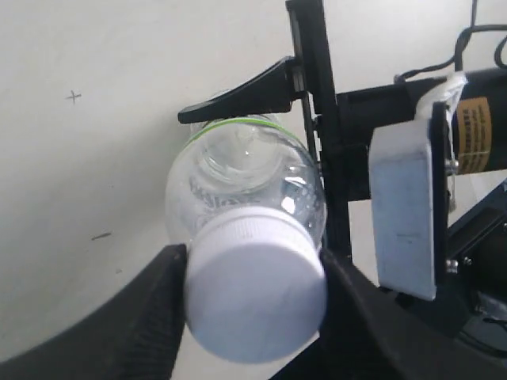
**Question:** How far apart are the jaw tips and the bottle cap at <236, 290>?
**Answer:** 3.2 centimeters

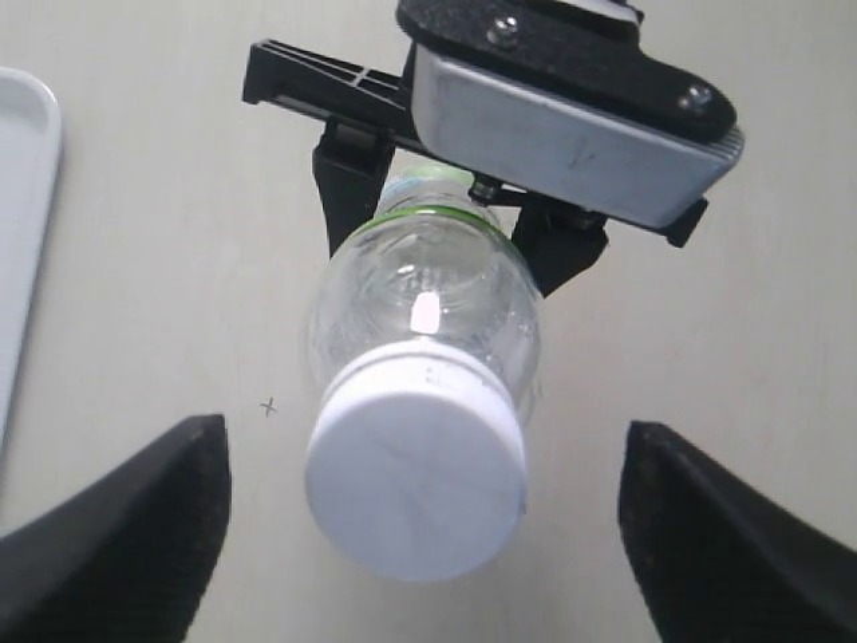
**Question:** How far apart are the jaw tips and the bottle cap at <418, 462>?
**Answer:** 0.4 centimeters

